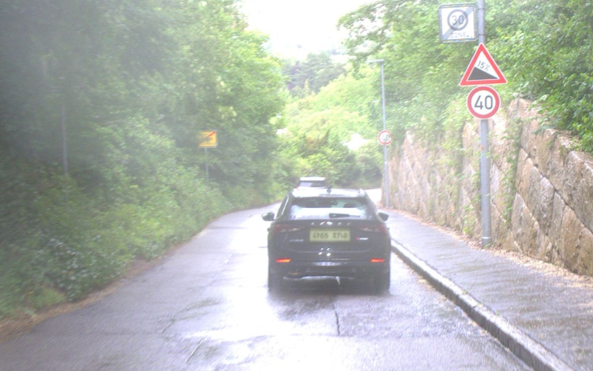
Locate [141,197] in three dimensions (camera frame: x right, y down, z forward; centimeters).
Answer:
(-325, 24, 3094)

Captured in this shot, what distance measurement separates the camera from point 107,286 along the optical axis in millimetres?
20685

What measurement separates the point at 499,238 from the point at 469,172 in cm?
822

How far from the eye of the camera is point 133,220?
2819 centimetres

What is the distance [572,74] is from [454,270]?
3580 mm

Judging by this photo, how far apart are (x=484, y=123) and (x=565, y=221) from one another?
11.1m

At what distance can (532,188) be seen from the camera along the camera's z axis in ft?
80.2

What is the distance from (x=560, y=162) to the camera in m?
21.9

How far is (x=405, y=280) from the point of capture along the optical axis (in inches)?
904

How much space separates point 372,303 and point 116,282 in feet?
14.2

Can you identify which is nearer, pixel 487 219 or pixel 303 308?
pixel 303 308

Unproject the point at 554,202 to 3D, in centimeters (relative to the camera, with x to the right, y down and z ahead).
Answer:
(376, 24, 2158)

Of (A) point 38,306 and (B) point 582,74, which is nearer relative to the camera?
(A) point 38,306

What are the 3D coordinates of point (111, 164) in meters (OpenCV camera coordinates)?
(-3.58, -0.40, 28.46)

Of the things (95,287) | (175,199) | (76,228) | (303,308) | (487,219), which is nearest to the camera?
(303,308)

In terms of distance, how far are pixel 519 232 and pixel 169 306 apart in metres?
9.52

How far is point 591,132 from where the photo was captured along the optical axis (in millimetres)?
21603

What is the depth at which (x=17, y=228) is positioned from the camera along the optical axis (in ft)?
59.5

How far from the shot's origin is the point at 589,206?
760 inches

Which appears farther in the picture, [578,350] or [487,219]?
[487,219]

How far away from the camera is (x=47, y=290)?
17437 millimetres

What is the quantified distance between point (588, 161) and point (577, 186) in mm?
624

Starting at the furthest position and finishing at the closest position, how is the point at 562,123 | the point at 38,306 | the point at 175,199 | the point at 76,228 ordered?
the point at 175,199 > the point at 562,123 > the point at 76,228 > the point at 38,306
